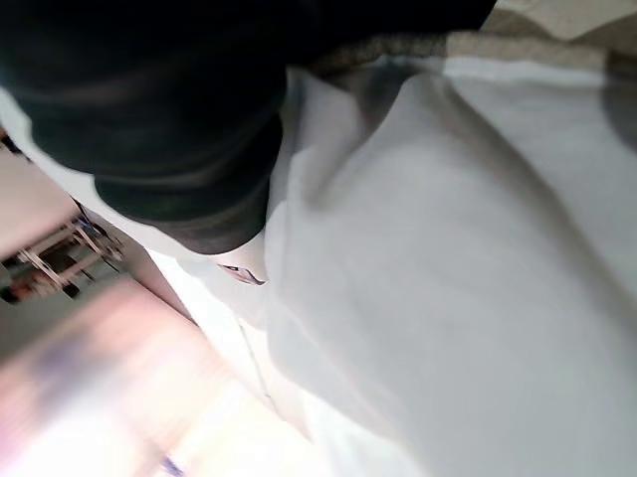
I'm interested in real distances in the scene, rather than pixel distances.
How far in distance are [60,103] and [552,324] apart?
116mm

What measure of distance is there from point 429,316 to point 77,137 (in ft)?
0.318

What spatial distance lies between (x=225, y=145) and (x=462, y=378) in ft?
0.293

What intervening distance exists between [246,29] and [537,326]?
0.308 feet

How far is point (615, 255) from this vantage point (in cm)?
6.8

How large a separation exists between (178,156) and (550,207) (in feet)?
0.283

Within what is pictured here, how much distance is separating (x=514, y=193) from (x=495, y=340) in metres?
0.036

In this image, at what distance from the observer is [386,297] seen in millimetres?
87

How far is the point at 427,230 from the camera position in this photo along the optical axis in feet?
0.262

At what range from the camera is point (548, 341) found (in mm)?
73

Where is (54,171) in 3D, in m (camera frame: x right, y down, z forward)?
(-0.075, -0.025, 0.095)

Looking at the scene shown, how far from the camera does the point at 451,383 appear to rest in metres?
0.090

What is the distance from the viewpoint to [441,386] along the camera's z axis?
0.295ft

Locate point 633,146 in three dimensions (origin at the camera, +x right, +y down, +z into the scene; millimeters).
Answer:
(68, -22, 64)

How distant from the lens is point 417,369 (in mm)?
89

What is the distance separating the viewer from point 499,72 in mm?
75

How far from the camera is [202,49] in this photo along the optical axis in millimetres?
64

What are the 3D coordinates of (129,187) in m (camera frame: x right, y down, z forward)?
(-0.047, -0.018, 0.086)
